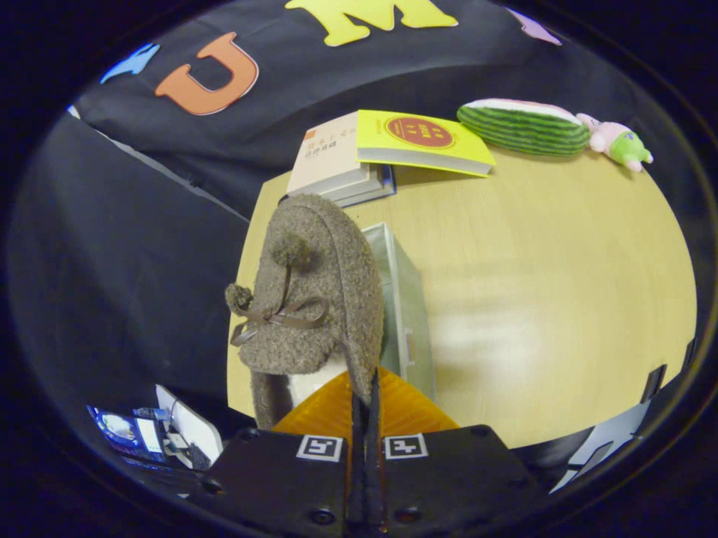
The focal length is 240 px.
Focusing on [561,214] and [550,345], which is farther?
[561,214]

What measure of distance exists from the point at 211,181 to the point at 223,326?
676 millimetres

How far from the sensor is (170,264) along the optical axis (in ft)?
2.182

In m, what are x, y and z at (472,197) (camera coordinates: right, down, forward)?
(0.212, -0.155, 0.400)

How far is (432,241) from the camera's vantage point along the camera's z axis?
397mm

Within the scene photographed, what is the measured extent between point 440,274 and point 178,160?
941mm

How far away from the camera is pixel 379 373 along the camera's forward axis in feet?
0.400

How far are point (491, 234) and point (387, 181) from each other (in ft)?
0.759

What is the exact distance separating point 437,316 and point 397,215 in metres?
0.235

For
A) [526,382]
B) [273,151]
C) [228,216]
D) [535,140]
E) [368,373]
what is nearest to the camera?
[368,373]

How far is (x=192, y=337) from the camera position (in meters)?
0.748

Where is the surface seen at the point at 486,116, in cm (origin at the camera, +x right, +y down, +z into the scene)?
(24.7, -34.3, 32.4)

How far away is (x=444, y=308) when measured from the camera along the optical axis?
1.107 feet

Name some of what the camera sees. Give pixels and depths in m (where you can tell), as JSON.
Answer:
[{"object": "wooden table", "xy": [550, 298], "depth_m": 0.267}, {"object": "yellow book", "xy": [422, 140], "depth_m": 0.371}, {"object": "clear storage box", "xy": [404, 307]}, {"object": "fuzzy brown shoe", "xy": [318, 291]}, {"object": "small pink-green toy", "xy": [617, 143]}, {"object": "watermelon plush", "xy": [523, 128], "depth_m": 0.288}]

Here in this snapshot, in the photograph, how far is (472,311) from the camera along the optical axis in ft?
1.036

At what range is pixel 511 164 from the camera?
0.383 metres

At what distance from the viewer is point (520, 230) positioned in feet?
1.093

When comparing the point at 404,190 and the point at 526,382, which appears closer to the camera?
the point at 526,382
